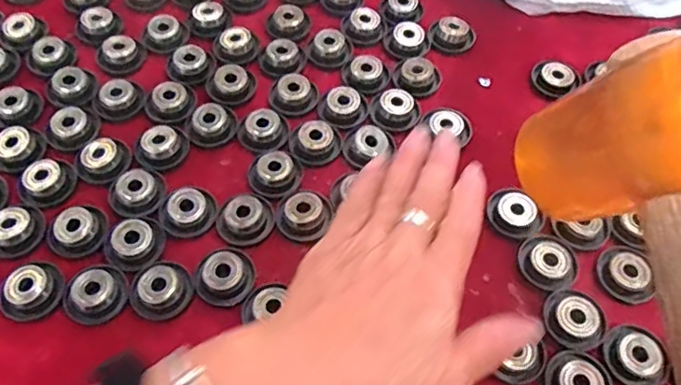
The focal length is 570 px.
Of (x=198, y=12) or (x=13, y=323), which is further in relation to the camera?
(x=198, y=12)

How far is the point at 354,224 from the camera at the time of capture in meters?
0.277

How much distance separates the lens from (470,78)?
40.6cm

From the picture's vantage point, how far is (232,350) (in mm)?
217

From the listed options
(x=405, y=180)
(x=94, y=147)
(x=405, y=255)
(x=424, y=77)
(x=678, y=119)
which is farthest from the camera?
(x=424, y=77)

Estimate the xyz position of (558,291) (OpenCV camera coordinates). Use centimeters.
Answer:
(11.9, 5.4, 31.4)

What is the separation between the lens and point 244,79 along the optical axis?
1.261 ft

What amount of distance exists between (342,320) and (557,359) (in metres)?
0.131

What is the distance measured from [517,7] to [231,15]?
0.713 feet

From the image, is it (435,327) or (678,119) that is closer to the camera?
(678,119)

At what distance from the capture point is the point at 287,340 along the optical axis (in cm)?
22.3

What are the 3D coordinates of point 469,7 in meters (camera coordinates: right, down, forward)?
(0.099, -0.141, 0.442)

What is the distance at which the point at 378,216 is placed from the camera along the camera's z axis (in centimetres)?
28.0

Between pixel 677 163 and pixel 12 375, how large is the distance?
31.2 centimetres

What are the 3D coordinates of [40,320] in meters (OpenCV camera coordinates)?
(-0.159, 0.068, 0.301)

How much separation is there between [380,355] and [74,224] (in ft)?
0.642

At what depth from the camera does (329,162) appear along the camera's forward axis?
361mm

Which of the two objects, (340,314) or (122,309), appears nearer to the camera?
(340,314)

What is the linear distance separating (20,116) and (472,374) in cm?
31.3

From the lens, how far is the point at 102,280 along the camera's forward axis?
30.5 cm

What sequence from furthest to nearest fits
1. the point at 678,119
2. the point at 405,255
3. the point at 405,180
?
the point at 405,180 → the point at 405,255 → the point at 678,119

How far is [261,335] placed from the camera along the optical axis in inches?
8.88

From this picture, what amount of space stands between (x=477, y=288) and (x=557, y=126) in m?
0.125
